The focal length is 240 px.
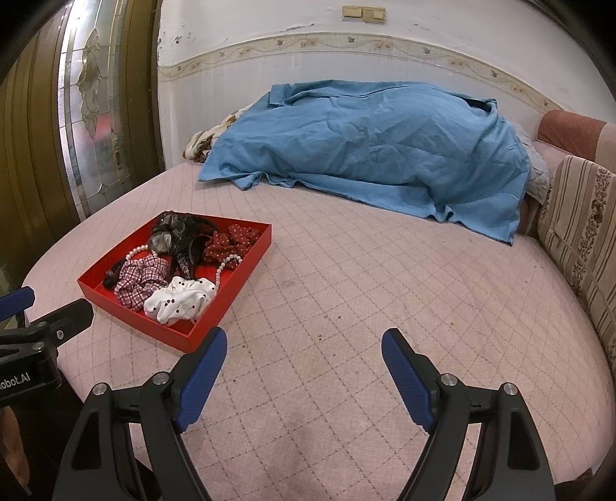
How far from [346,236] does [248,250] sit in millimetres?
185

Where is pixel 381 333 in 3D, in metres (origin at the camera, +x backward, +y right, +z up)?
(-0.254, 0.089, -0.078)

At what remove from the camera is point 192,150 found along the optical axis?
781 mm

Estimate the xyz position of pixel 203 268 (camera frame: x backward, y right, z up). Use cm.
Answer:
(-32.4, -14.8, -0.4)

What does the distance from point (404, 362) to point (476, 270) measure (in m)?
0.39

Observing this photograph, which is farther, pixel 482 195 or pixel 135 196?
pixel 135 196

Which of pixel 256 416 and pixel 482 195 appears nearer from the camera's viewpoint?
pixel 256 416

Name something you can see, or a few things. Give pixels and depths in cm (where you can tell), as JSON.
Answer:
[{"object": "striped cushion", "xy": [581, 215]}, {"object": "crumpled blue cloth", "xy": [369, 155], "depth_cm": 54.4}]

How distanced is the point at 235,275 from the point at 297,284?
8.6 centimetres

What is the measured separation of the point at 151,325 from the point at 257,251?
18.1cm

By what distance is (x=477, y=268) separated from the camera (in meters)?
0.36

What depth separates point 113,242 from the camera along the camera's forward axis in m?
0.38

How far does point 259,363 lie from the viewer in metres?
0.22

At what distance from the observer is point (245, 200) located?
0.54 metres

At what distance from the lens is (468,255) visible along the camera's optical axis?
0.40 metres

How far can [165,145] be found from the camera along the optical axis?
1.03m

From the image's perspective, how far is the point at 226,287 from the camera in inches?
10.10

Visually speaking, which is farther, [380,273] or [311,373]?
[380,273]
